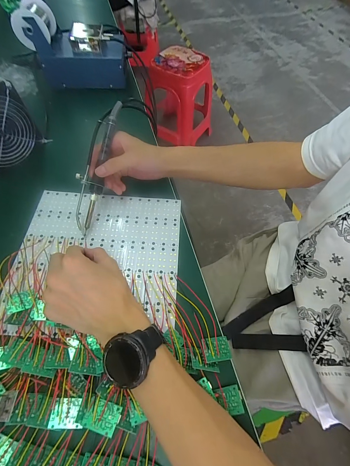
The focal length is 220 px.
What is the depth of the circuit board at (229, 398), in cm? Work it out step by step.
Opposite edges: (226, 386), (233, 416)
Real size ≈ 3.4 cm
Apparent size = sqrt((233 - 226)^2 + (416 - 386)^2) = 31 px
Distance = focal length * real size / apparent size = 220 * 3.4 / 31 = 24.1 cm
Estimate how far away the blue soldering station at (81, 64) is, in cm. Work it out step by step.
Opposite edges: (24, 33), (126, 53)
Real size ≈ 23.4 cm
Apparent size = sqrt((126 - 24)^2 + (53 - 33)^2) = 104 px
Distance = focal length * real size / apparent size = 220 * 23.4 / 104 = 49.5 cm
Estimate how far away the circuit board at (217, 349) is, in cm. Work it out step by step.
Opposite edges: (204, 352), (230, 347)
Real size ≈ 3.3 cm
Apparent size = sqrt((230 - 204)^2 + (352 - 347)^2) = 26 px
Distance = focal length * real size / apparent size = 220 * 3.3 / 26 = 27.9 cm
